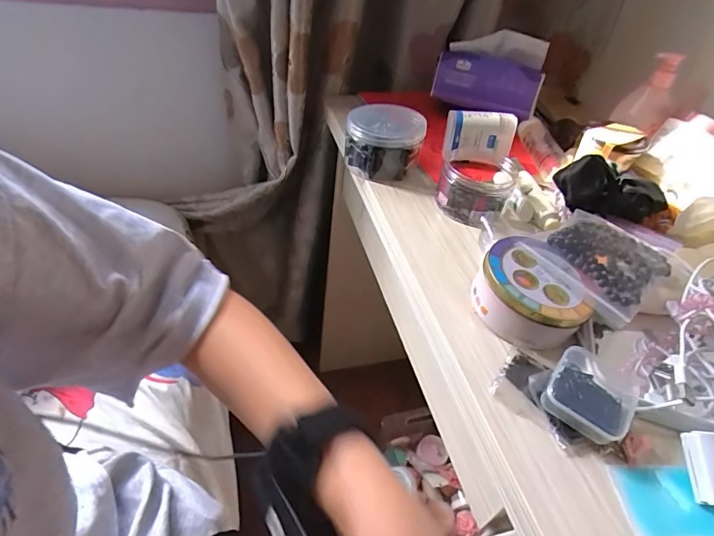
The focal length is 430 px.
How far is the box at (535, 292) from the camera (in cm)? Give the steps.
Opposite edges: (485, 252), (571, 336)
Physical size ≈ 10.4 cm
Size in pixels = √((571 - 485)² + (336 - 252)²) = 120 px
Depth = focal length · physical size / size in pixels = 430 · 10.4 / 120 = 37.3 cm
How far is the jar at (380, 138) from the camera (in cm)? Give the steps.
Opposite edges: (345, 140), (423, 140)
Physical size ≈ 9.8 cm
Size in pixels = 423 - 345 = 78 px
Depth = focal length · physical size / size in pixels = 430 · 9.8 / 78 = 54.0 cm
